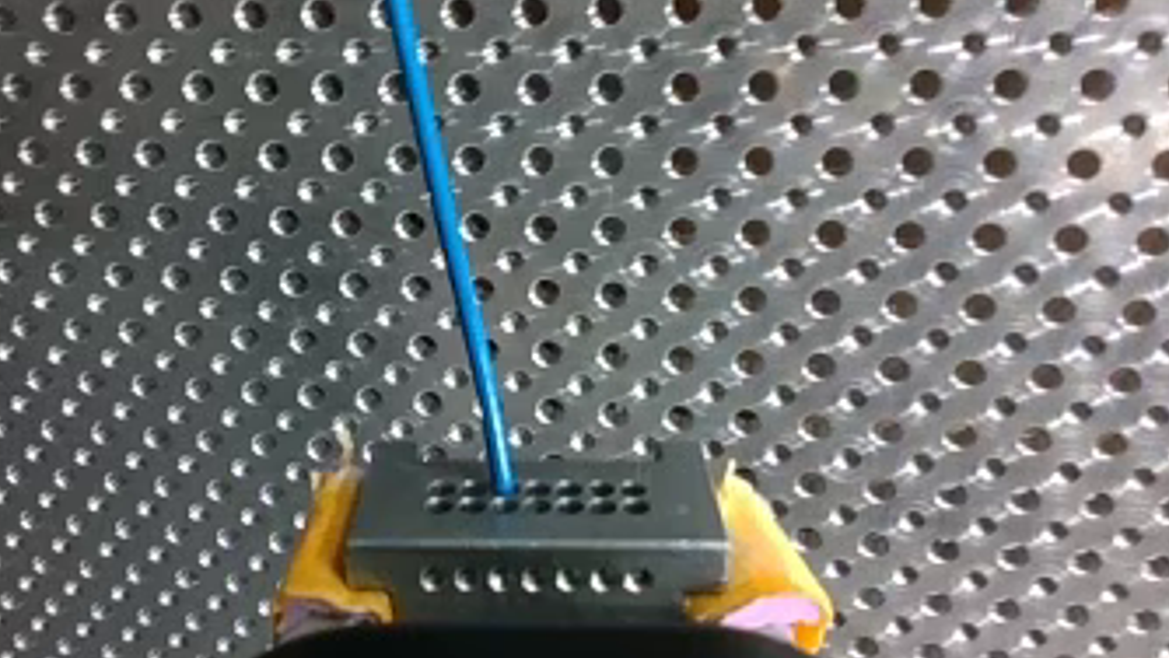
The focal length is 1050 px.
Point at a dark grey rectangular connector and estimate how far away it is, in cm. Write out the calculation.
Location: (586, 551)
Edge pixels: (351, 533), (726, 533)
Size in pixels = 726 - 351 = 375 px
Physical size ≈ 4.0 cm
Distance = focal length × physical size / size in pixels = 1050 × 4.0 / 375 = 11.2 cm
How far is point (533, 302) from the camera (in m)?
0.32
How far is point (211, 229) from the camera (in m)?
0.33
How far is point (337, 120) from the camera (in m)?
0.30
